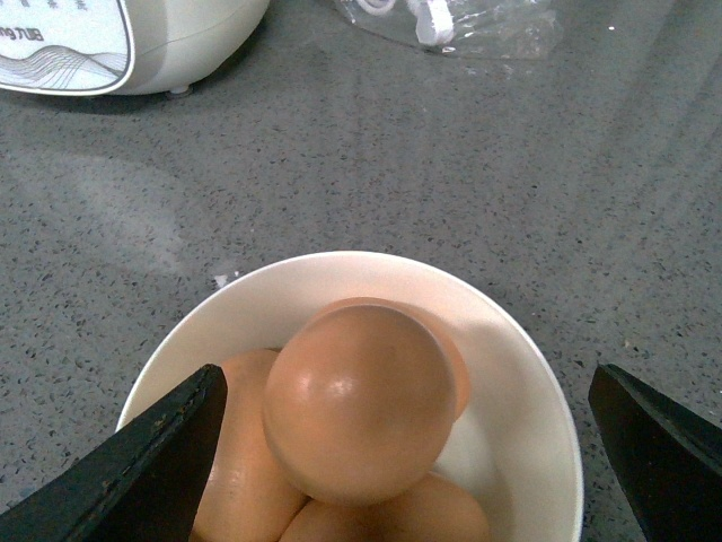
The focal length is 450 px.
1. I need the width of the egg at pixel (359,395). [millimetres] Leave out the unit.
40
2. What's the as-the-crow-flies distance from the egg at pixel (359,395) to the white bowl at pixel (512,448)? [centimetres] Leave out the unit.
6.8
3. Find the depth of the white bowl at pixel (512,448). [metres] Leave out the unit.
0.128
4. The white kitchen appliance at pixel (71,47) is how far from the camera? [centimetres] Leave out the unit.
23.5
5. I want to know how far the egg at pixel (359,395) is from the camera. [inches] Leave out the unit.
3.2
